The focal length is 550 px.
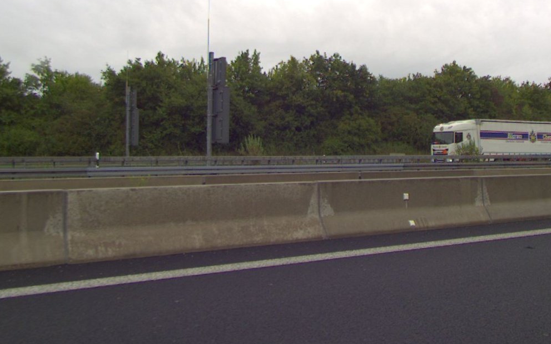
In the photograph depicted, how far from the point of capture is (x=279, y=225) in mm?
7719

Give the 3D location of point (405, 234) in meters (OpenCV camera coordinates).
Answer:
(1.93, 0.88, 8.15)

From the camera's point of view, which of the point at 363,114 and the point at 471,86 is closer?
the point at 363,114

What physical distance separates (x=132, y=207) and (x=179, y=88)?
5298 centimetres

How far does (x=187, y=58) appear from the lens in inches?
2505

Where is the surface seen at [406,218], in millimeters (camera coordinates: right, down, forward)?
(2063, 692, 8607)

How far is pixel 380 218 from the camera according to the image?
8.57m

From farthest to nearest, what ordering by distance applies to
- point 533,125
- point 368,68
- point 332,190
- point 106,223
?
point 368,68 > point 533,125 > point 332,190 > point 106,223

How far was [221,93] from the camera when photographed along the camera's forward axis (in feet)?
80.7

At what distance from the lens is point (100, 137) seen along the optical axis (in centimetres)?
5627

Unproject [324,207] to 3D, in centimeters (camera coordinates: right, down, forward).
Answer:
(73, 49, 812)

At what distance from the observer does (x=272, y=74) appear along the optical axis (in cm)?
6638

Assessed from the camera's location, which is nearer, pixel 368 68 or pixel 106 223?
pixel 106 223

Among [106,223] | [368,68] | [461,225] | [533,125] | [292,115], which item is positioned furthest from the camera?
[368,68]

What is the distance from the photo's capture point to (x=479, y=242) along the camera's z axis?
7556 millimetres

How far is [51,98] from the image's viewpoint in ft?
190

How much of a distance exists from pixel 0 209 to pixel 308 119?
58089 millimetres

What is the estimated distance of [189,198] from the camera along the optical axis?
23.5ft

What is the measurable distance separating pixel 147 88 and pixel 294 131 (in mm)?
16682

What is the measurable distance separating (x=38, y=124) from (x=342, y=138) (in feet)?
106

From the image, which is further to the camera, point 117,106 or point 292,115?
point 292,115

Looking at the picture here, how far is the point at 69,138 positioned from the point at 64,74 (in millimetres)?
11854

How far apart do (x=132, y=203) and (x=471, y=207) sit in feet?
19.3
